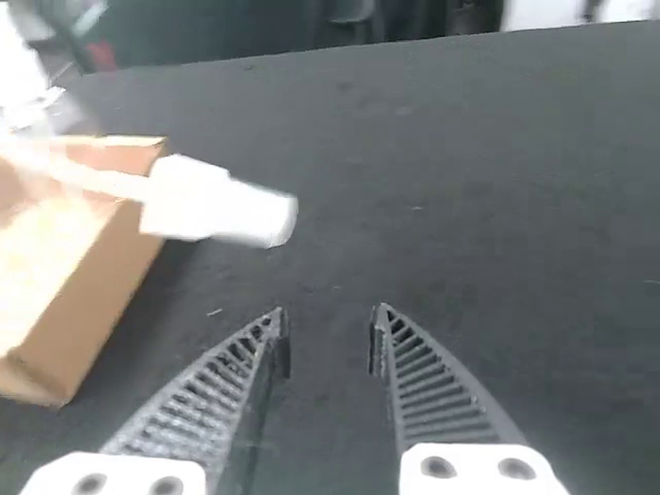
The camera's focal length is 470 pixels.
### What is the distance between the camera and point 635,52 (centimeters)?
30.3 cm

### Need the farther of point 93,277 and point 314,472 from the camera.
point 93,277

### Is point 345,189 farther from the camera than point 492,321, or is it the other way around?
point 345,189

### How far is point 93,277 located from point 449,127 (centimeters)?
22.8 cm

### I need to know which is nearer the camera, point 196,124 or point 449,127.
point 449,127

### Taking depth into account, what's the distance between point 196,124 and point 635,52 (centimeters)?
30.7 cm

